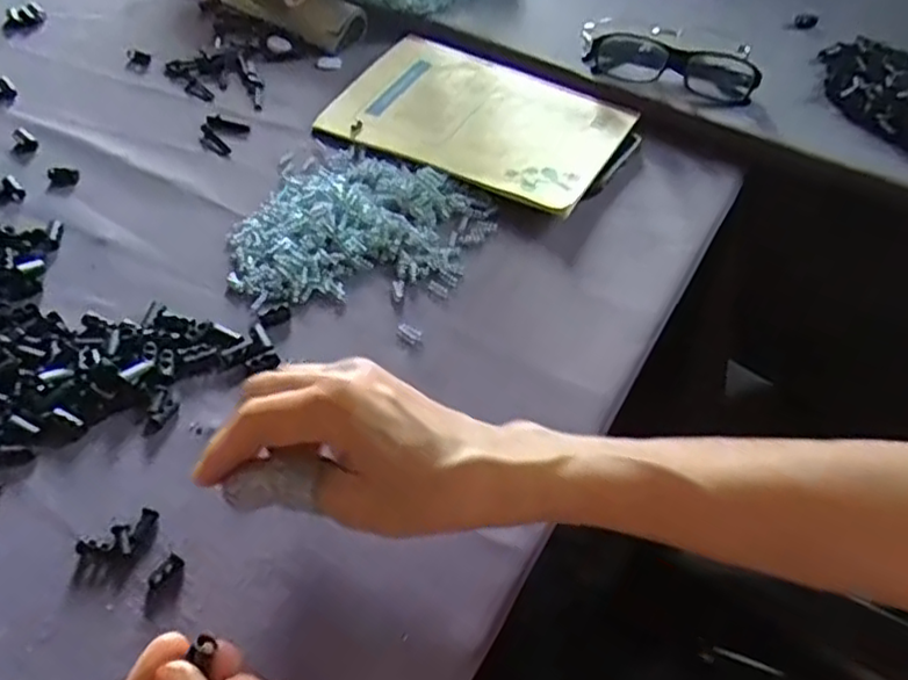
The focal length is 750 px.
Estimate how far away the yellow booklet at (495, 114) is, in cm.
56.7
